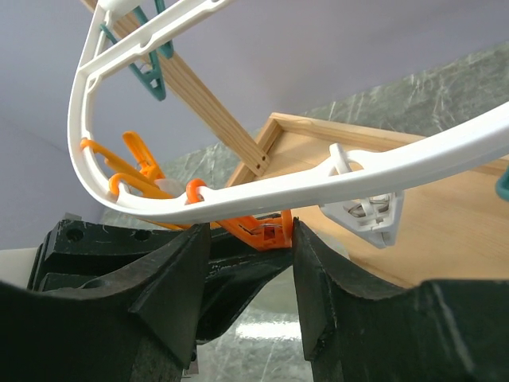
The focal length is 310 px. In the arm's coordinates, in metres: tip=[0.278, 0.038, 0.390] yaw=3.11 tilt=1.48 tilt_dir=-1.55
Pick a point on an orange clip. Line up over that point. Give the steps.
Orange clip: pixel (271, 232)
Where the gripper would land: (249, 228)
Offset right in the image ~ 0.003 m
Offset up in the image ~ 0.003 m
Image right, in the arm's axes = (cos(yaw), sin(yaw)) = (cos(3.11), sin(3.11)) = (-1.000, 0.032)
Image up, in the arm's axes = (-sin(yaw), cos(yaw)) = (-0.032, -1.000)
Move = offset right * image right + offset up * image up = 0.003 * (-1.000, 0.032) + 0.003 * (-0.032, -1.000) = (-0.003, -0.003) m
Goal = tip + move = (0.278, 0.038) + (-0.003, -0.003) = (0.275, 0.035) m
Distance to move = sqrt((-0.003)**2 + (-0.003)**2) = 0.004 m
Already lined up (within 0.02 m)? 0.004 < 0.02, so yes
